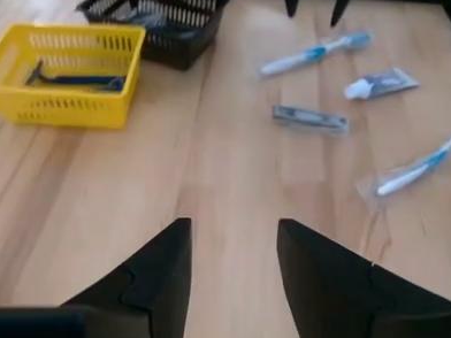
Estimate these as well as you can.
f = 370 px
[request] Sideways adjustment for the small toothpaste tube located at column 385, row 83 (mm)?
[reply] right by 193
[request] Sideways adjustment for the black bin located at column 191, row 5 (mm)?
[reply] left by 27
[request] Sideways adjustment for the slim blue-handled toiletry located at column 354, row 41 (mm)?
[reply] right by 181
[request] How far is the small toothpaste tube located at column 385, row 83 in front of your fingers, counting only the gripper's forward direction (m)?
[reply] 0.327
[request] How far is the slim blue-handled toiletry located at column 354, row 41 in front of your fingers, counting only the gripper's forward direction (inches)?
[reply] 15.8
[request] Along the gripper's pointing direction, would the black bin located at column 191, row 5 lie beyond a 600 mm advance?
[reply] No.
